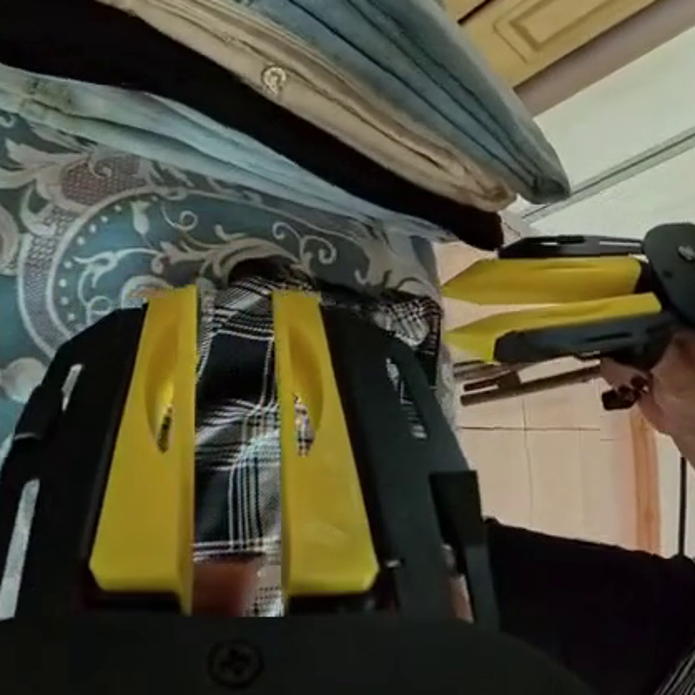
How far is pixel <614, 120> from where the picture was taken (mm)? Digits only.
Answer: 1384
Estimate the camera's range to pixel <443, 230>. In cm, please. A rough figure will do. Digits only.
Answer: 40
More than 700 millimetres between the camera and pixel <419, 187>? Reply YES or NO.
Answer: NO
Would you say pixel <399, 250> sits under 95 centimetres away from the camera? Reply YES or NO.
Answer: YES
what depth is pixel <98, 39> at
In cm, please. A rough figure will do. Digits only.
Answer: 17
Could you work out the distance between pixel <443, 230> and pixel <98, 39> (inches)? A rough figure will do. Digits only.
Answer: 12
